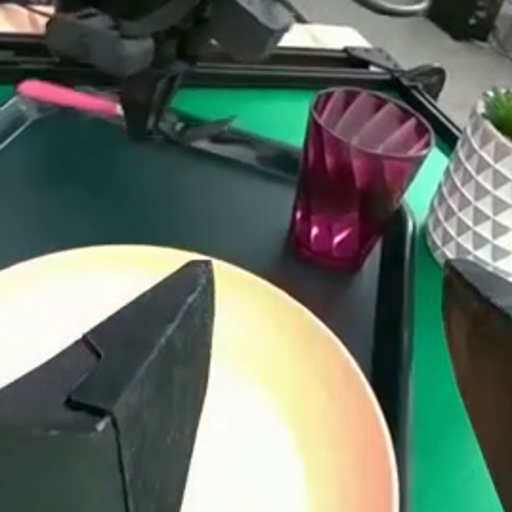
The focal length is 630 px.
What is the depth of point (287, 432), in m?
0.332
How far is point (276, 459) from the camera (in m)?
0.320
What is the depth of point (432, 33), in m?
3.369
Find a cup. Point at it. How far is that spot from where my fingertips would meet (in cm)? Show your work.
Where the fingertips would meet: at (343, 293), depth ≈ 10.9 cm
Cup: at (350, 176), depth ≈ 41.5 cm
Ahead = object depth - fingertip depth = 41.5 - 10.9 = 30.6 cm
Right of the fingertips ≈ 3.4 cm
Down from the fingertips ≈ -2.5 cm
Total distance = √(ahead² + right² + down²) = √(30.6² + 3.4² + (-2.5)²) = 30.9 cm
